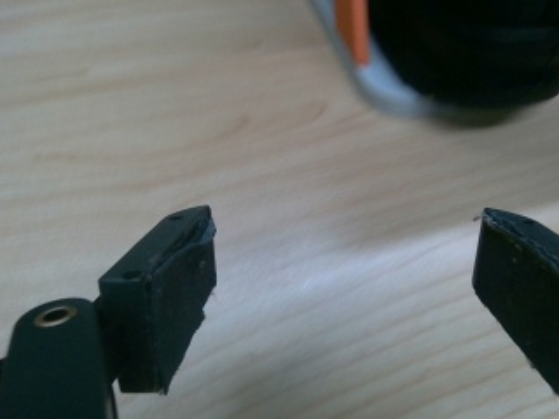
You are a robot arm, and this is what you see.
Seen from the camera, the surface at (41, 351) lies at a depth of 5.8 cm.
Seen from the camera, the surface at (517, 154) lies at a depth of 18.6 cm.
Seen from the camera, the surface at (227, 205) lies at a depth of 16.9 cm.
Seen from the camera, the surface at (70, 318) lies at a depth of 6.5 cm.
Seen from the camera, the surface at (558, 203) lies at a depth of 17.0 cm.
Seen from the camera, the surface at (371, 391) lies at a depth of 12.8 cm.
